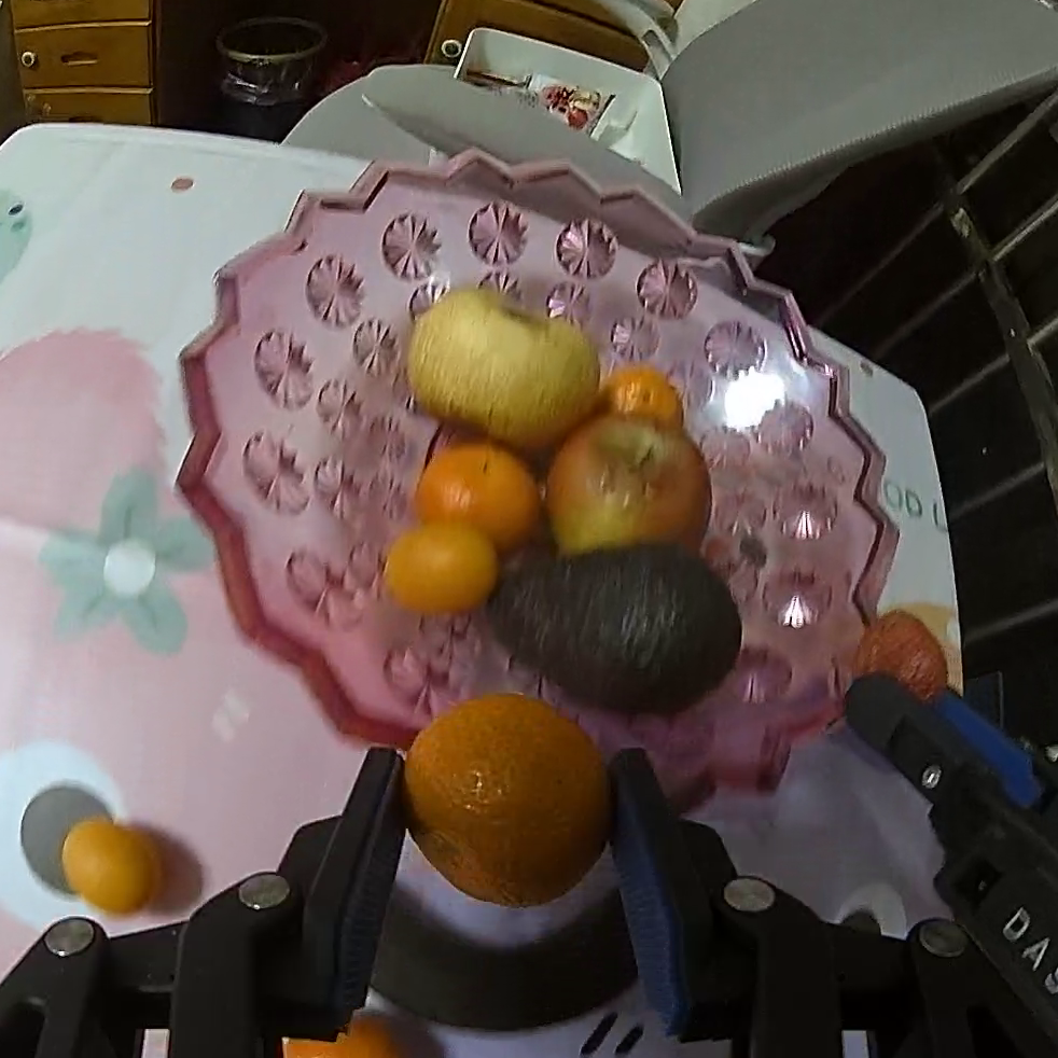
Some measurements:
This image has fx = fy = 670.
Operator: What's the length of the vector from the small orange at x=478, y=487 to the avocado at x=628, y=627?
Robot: approximately 0.075 m
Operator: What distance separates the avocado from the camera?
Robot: approximately 0.192 m
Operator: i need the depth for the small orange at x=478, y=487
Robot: approximately 0.229 m
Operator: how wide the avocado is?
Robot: approximately 0.050 m
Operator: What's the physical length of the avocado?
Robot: approximately 0.079 m
